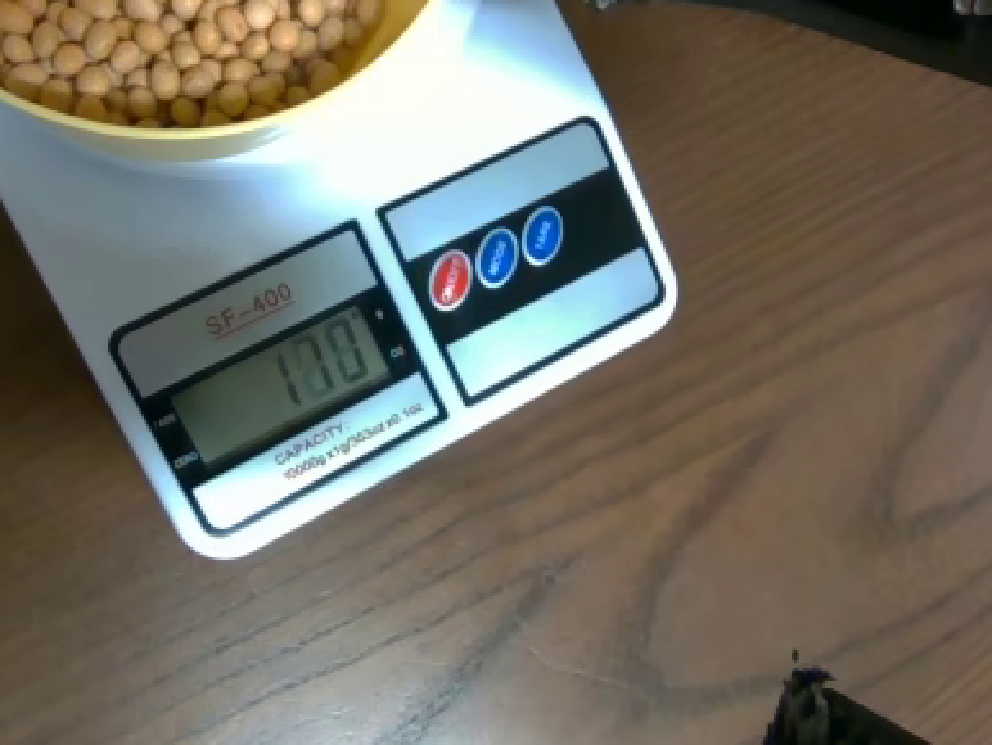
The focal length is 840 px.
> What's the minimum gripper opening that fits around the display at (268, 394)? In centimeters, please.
1.9 cm
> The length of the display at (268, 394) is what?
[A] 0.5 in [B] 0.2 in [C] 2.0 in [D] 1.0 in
C
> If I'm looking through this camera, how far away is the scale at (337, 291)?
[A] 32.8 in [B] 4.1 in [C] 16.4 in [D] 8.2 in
D
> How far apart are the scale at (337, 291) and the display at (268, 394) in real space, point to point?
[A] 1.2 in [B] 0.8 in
A
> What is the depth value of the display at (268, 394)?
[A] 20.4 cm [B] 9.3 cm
A
